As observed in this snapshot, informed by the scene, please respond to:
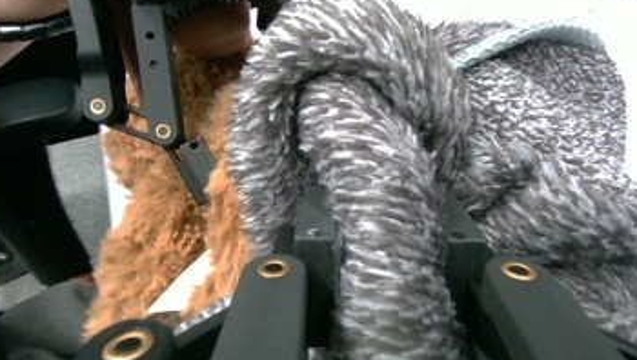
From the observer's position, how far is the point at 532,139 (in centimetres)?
11.5

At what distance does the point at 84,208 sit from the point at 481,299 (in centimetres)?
155.0

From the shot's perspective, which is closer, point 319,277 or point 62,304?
point 319,277

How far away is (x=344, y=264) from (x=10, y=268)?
1.519 meters

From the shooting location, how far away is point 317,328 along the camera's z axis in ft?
0.245

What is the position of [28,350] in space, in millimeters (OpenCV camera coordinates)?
(-229, 134, 318)

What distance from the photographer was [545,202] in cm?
9.9

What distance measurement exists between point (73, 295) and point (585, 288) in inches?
15.89

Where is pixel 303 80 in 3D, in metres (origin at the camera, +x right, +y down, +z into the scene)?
(-0.003, -0.023, 0.090)

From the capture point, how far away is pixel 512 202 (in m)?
0.105

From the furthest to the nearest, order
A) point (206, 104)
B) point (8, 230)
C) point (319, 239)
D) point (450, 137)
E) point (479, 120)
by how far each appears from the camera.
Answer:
point (8, 230)
point (206, 104)
point (479, 120)
point (450, 137)
point (319, 239)

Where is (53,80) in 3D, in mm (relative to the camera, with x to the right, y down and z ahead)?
(-286, -107, 433)

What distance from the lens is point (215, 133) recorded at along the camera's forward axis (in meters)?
0.206

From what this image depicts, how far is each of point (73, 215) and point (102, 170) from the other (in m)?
0.214

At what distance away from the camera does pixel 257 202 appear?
0.321 feet

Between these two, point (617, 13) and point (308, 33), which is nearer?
point (308, 33)

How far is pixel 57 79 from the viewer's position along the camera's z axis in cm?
43.8

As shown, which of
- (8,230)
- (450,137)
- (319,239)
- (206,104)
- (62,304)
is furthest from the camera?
(8,230)

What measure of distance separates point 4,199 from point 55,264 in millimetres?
116

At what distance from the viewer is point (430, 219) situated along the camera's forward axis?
3.08 inches

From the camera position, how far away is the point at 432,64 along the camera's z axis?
9.1cm

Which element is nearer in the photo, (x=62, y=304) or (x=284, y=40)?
(x=284, y=40)

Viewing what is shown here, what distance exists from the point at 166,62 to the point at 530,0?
44.3 centimetres
